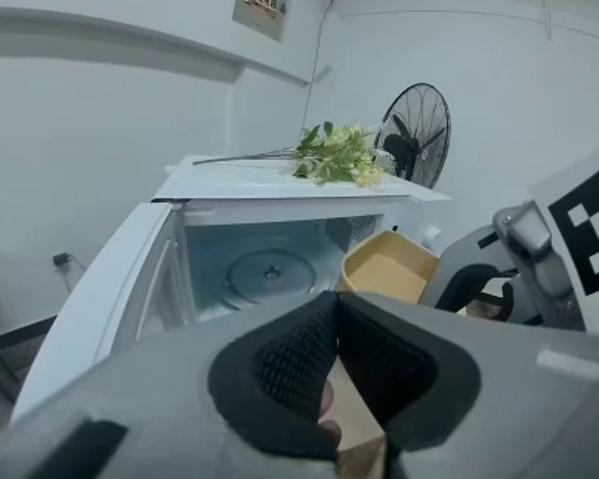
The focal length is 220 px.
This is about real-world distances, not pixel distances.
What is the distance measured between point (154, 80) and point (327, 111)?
1.297 meters

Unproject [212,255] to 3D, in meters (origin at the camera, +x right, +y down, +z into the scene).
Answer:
(-0.185, 0.037, 0.482)

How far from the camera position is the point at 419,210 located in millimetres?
334

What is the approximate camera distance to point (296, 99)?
1628 millimetres

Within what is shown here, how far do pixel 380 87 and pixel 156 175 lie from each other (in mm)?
1651

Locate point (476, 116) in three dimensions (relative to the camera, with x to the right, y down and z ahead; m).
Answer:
(1.193, -0.786, 1.056)

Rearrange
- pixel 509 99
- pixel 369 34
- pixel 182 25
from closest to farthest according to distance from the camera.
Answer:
pixel 182 25, pixel 509 99, pixel 369 34

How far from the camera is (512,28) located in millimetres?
634

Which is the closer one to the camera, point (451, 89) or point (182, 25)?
point (182, 25)

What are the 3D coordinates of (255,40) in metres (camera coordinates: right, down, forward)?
(-0.333, -1.213, 1.056)

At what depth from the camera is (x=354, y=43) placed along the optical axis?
1313 mm

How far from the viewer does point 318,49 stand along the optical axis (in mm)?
1481

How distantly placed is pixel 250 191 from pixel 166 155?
4.018ft

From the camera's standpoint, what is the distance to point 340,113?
159.2 cm

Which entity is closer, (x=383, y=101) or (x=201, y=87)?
(x=201, y=87)

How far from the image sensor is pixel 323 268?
0.478 m

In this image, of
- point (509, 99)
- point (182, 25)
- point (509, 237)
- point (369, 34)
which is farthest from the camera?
point (369, 34)

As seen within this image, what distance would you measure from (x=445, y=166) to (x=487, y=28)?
1077mm

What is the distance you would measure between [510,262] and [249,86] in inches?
64.77

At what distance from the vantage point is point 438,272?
0.167 metres

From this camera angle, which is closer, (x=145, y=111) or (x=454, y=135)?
(x=145, y=111)

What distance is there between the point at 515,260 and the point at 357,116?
1.755 meters

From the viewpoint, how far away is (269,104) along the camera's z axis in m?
1.472
